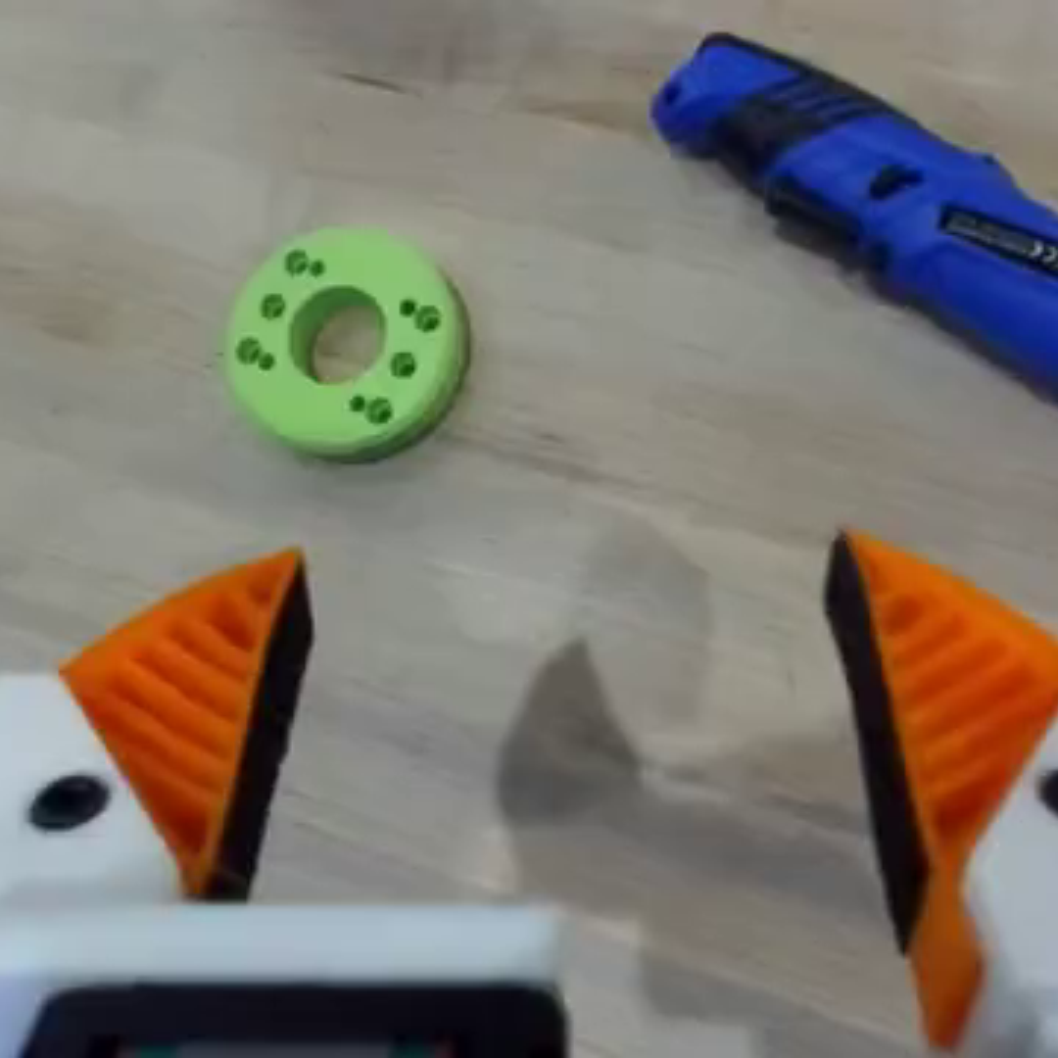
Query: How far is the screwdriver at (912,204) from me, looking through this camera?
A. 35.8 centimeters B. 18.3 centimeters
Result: A
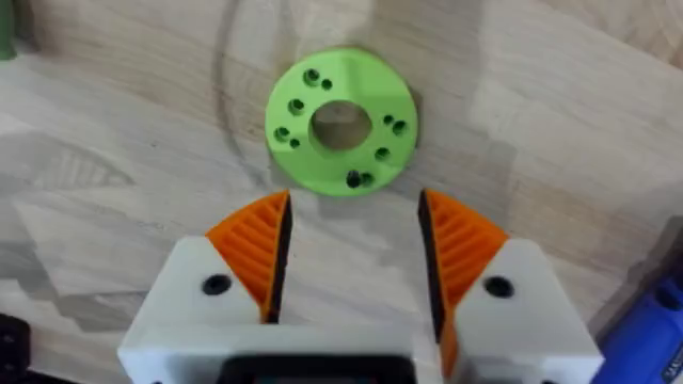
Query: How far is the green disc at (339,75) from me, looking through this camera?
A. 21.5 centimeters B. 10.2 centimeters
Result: A
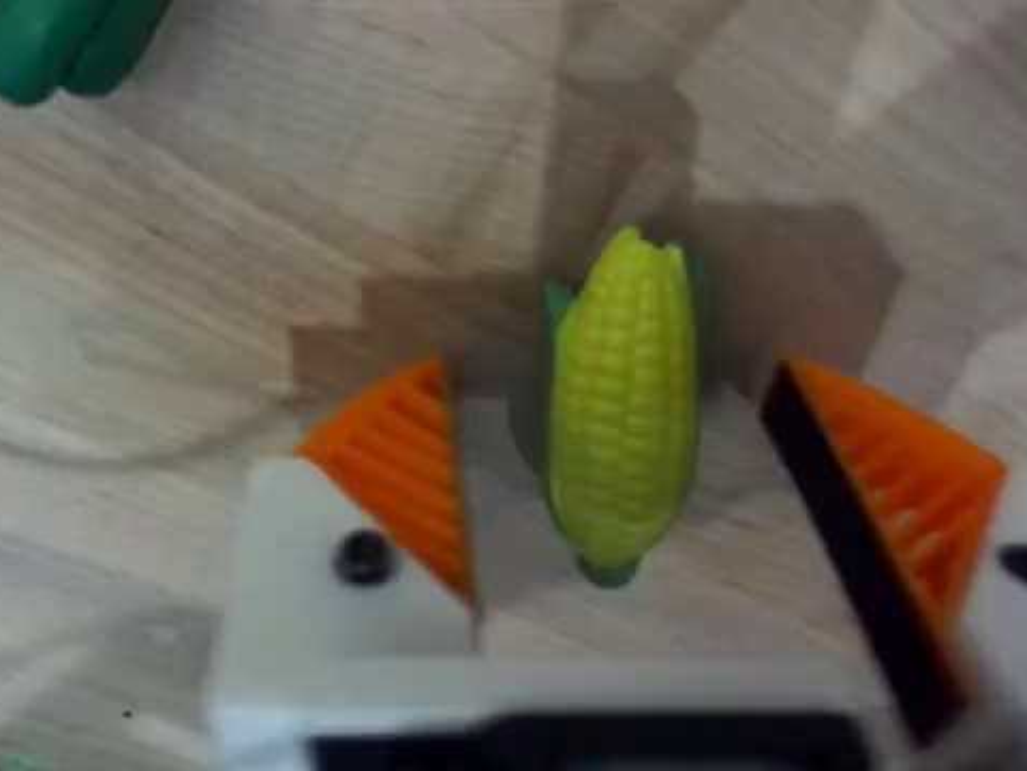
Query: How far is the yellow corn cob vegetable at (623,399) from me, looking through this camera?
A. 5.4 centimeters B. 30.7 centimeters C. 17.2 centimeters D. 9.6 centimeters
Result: C
